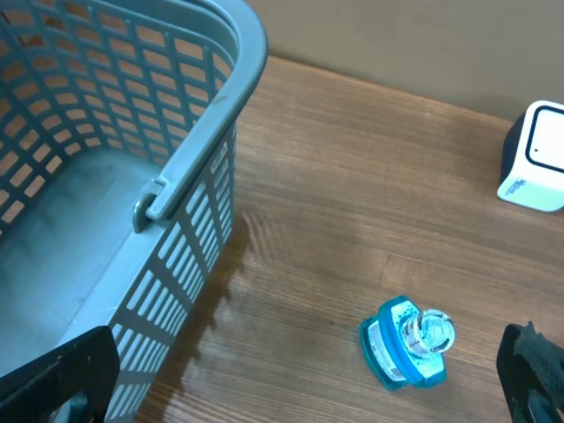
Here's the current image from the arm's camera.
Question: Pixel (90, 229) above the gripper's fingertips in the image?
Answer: Yes.

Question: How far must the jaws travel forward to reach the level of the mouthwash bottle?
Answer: The mouthwash bottle: 0.15 metres.

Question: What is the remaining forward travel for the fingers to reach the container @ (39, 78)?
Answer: Approximately 0.33 metres.

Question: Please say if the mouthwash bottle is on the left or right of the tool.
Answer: Right, judging by the image.

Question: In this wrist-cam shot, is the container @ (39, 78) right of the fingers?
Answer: no

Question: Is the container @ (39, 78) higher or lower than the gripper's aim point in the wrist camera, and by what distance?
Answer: Target offset 0.03 metres up.

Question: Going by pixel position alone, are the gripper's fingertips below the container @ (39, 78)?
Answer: Yes.

